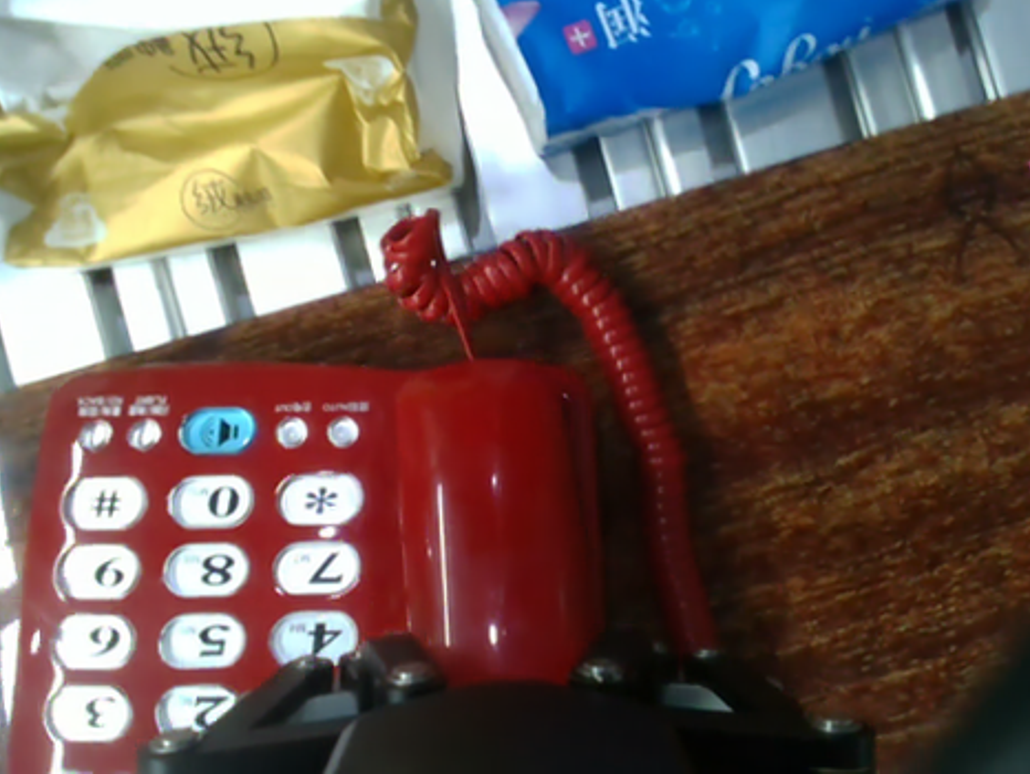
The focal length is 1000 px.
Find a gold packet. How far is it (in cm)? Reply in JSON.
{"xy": [235, 133], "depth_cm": 28.0}
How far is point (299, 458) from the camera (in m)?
0.28
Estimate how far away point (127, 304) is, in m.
0.32
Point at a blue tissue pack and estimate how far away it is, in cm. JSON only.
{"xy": [637, 45], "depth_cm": 27.2}
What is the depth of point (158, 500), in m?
0.28
